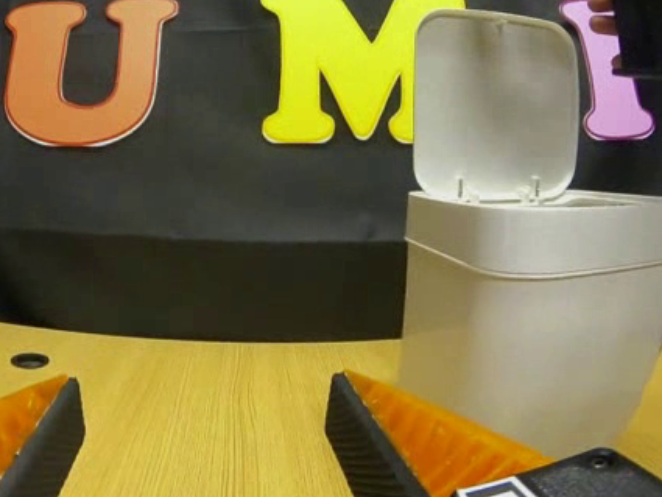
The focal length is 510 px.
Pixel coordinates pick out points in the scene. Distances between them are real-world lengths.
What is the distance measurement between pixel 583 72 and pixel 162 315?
0.817 metres

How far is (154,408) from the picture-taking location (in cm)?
47.8

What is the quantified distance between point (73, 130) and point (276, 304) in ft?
1.370

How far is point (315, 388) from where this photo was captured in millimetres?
570

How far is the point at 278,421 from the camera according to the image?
0.488 meters

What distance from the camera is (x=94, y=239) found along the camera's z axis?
65.6 cm

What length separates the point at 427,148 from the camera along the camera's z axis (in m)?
0.429

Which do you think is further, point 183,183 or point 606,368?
point 183,183

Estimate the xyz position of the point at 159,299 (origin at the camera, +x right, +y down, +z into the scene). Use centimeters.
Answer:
(-24.2, 8.9, 68.4)

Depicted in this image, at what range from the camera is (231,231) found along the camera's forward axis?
2.257ft

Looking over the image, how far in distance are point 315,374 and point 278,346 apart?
0.101 meters

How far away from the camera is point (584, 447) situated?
31.5 centimetres

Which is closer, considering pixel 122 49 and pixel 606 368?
pixel 606 368

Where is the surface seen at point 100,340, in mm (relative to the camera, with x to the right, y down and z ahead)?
(-312, 155, 631)

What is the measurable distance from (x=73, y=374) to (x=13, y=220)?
0.299 metres

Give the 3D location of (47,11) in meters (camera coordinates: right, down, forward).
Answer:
(-0.428, -0.417, 0.598)

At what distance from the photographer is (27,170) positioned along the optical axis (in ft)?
2.042

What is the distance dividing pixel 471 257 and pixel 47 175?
1.999 feet

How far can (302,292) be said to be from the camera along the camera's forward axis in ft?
2.347

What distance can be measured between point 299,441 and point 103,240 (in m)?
0.427
